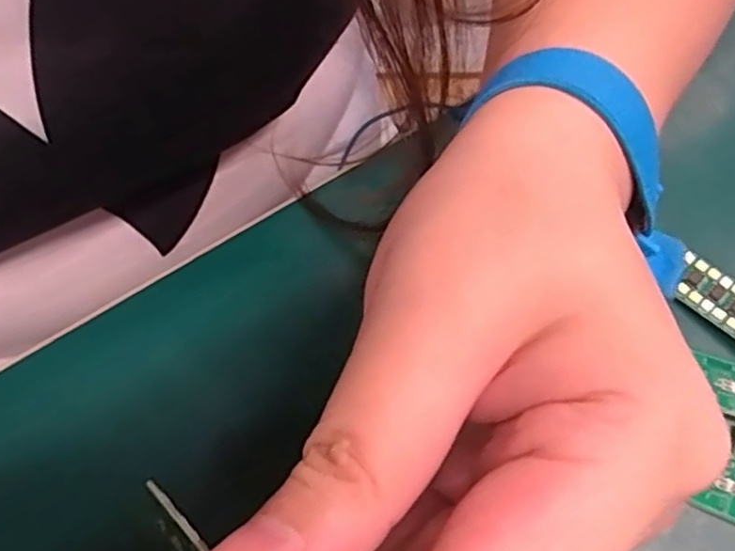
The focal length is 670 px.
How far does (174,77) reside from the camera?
188 millimetres

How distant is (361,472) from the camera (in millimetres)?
95

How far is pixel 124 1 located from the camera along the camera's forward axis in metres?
0.165

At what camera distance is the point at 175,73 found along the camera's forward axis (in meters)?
0.186

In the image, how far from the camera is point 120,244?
0.245 m

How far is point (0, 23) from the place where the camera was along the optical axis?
0.157 meters

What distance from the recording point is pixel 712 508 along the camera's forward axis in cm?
18.6

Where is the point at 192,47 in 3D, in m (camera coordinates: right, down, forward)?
(-0.047, -0.062, 0.182)

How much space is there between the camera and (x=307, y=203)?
0.745 feet

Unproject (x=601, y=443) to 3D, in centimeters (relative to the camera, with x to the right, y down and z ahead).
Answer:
(3.2, 2.3, 9.1)

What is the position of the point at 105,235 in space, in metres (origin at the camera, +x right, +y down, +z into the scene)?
(-0.092, -0.015, 0.239)

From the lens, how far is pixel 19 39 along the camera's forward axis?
0.523 ft
